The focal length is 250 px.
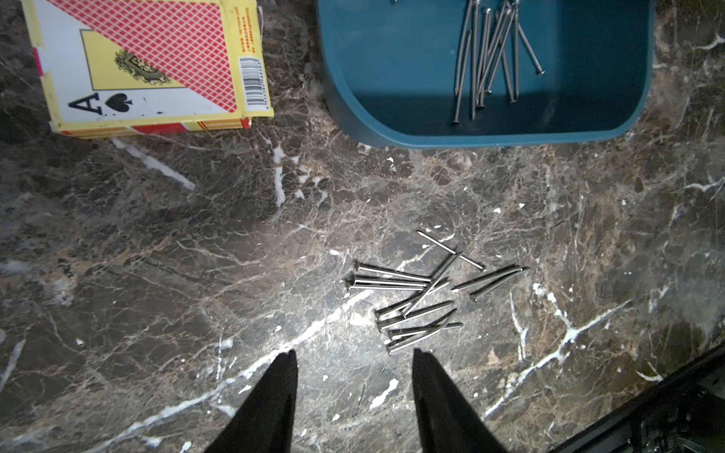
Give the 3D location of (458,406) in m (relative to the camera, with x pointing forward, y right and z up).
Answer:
(0.066, 0.027, -0.045)

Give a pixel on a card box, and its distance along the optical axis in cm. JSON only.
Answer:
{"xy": [149, 63], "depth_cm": 13.8}

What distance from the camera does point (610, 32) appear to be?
0.195 m

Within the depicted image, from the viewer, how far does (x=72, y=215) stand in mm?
147

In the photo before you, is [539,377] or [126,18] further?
[539,377]

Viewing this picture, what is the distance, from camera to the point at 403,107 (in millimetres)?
200

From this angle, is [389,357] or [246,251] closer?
[246,251]

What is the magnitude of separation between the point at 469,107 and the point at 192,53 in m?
0.202

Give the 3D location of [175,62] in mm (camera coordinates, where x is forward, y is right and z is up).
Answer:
(142, -101, 83)

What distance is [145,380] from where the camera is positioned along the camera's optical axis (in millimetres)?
163

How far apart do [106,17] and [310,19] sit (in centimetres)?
11.4

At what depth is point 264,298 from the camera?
0.181 m

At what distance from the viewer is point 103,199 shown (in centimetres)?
15.1

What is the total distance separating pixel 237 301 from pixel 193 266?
35mm

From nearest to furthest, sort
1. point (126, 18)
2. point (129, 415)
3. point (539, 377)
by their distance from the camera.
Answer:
point (126, 18) → point (129, 415) → point (539, 377)

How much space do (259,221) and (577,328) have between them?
0.342m

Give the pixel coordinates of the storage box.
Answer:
(431, 137)

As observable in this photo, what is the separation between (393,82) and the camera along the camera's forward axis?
0.644 feet

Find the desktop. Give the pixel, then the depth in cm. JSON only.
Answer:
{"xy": [156, 274], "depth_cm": 16.1}

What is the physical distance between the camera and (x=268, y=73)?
173 millimetres
